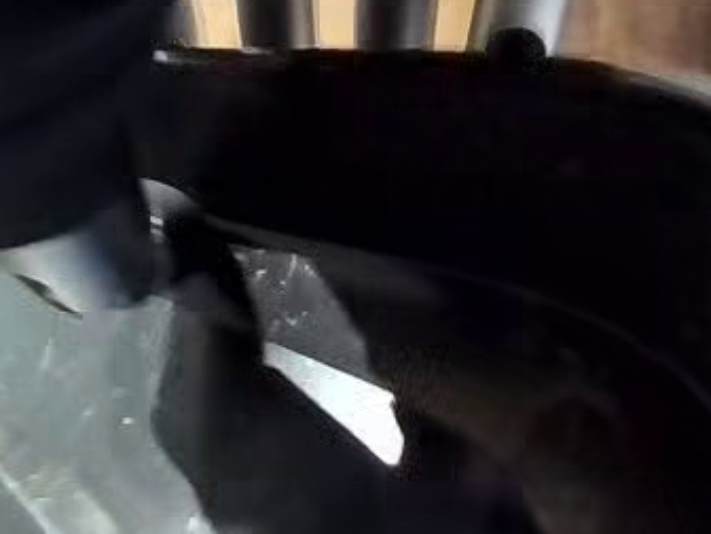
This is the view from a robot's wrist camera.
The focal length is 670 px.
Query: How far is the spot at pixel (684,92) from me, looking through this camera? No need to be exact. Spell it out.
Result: Ninety-six millimetres.
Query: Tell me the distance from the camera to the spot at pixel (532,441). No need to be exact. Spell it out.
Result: One hundred twenty-three millimetres.
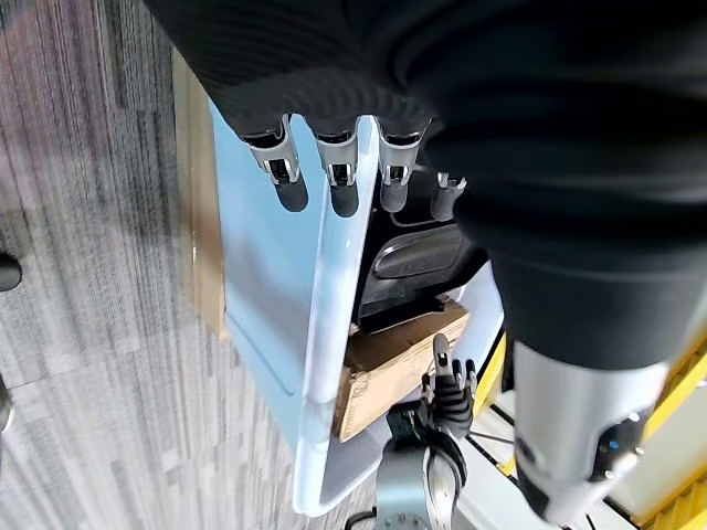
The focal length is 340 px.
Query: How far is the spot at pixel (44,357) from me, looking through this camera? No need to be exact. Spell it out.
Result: Six hundred eleven millimetres.
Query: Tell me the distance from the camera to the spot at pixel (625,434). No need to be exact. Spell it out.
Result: Sixty-five millimetres.
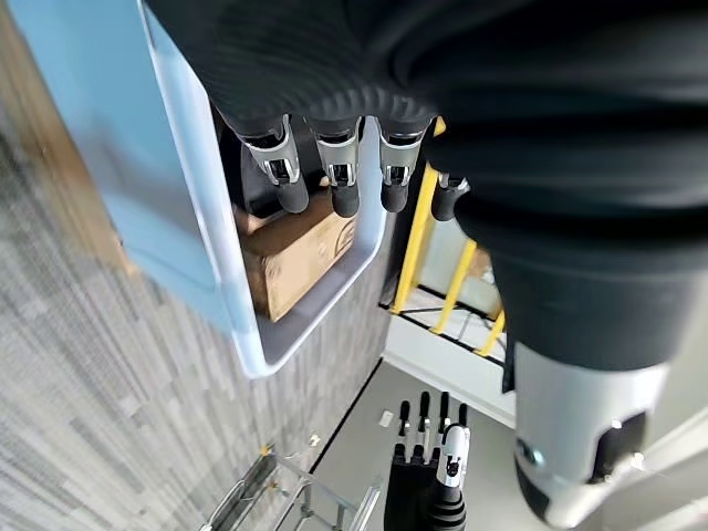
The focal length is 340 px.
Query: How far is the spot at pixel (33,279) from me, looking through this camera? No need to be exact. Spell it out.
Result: Six hundred thirty-two millimetres.
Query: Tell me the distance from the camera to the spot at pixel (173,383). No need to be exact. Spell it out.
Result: One thousand thirty-nine millimetres.
